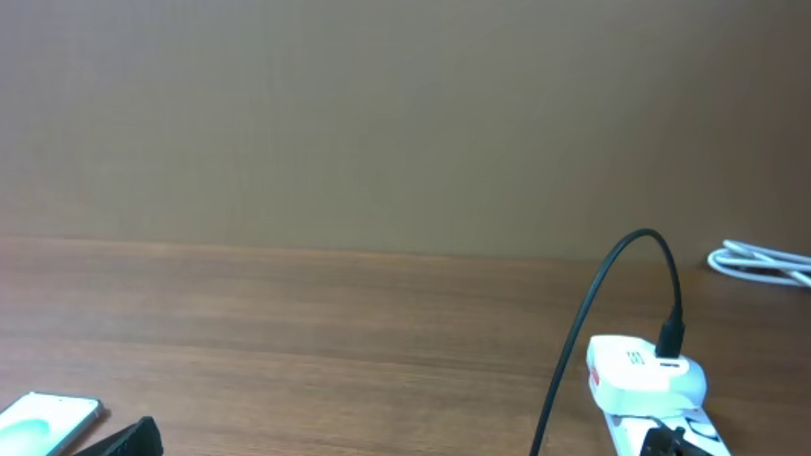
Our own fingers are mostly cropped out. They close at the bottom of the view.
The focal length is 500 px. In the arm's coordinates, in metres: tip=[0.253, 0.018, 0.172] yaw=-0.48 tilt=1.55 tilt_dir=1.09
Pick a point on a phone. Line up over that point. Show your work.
Phone: pixel (17, 444)
Going straight down, the gripper lands: below the picture
Gap right in the picture ≈ -0.260 m
Gap up in the picture ≈ 0.175 m
Picture right, in the arm's axes = (cos(yaw), sin(yaw)) = (cos(-0.48), sin(-0.48)) = (0.887, -0.462)
Picture up, in the arm's axes = (-sin(yaw), cos(yaw)) = (0.462, 0.887)
Move = gap right × picture right + gap up × picture up = -0.260 × (0.887, -0.462) + 0.175 × (0.462, 0.887) = (-0.150, 0.275) m
Goal = tip + move = (0.253, 0.018) + (-0.150, 0.275) = (0.103, 0.293) m
Distance to move = √((-0.150)² + 0.275²) = 0.313 m
Lined up already (within 0.02 m)? 0.313 ≥ 0.02, so no
